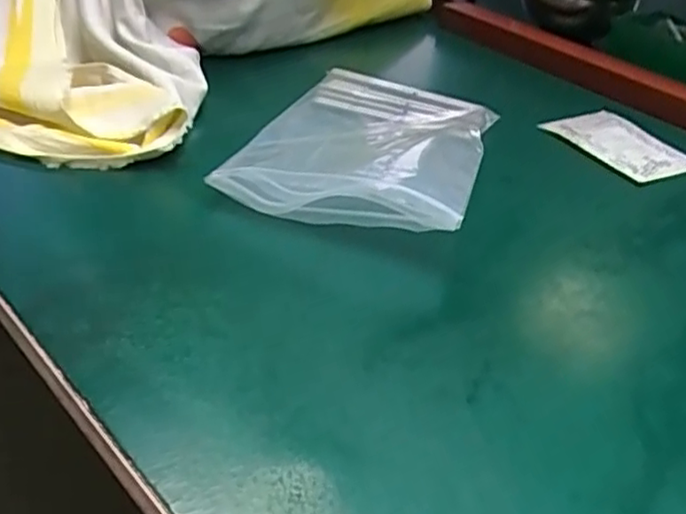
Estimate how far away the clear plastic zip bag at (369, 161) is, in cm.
47.7
